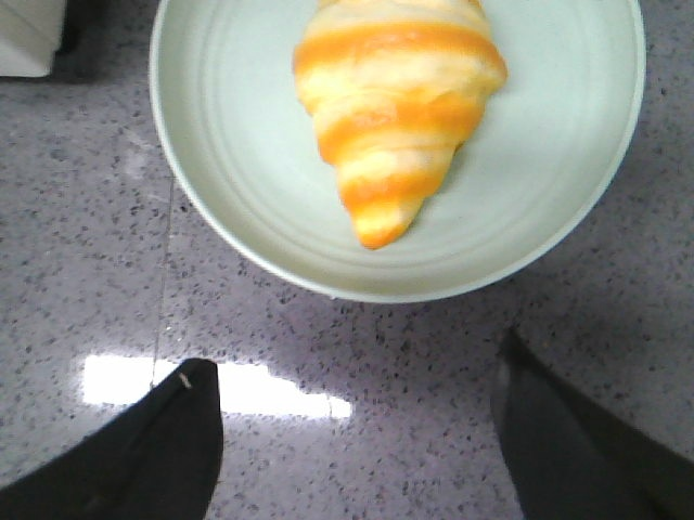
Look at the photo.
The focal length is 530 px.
> Gripper needs to face the plate at (543, 156). What's the shift across and up/down? Measure in m.
About 0.080 m right and 0.027 m up.
> Left of the end effector or right of it, where's the bread at (396, 76)?
Right, as far as I can tell.
> Moving forward 0.09 m along where it's aimed, does the hand stay short of the plate at (543, 156)? True or false?
true
> Tell me how far into the scene the bread at (396, 76) sits, measured from the camera. Measure in m.
Approximately 0.191 m.
> Find the gripper-frame vertical offset from the pointing axis to the bread at (396, 76). Measure in m.
Go 0.061 m up.
